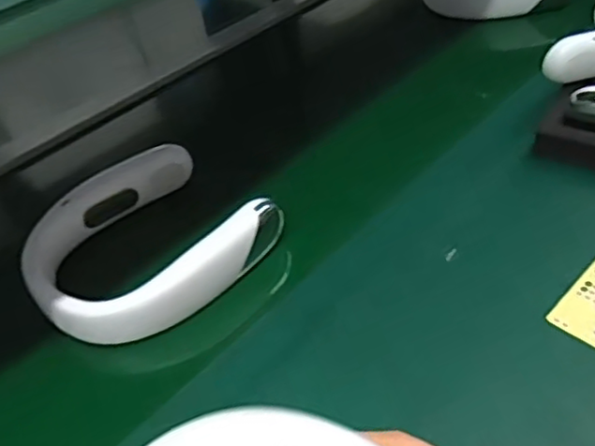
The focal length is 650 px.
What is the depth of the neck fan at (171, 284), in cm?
58.5
